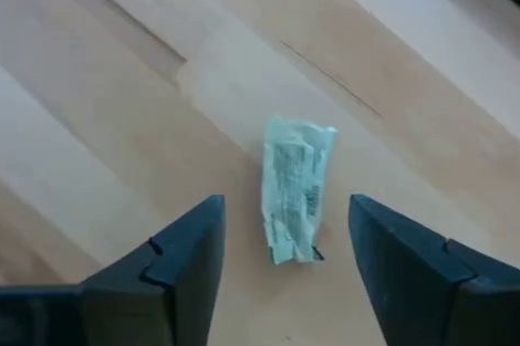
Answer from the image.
How big is the single sachet at pixel (x=297, y=187) along its longest side?
6.1 cm
Width of the single sachet at pixel (x=297, y=187) please.
2.6 cm
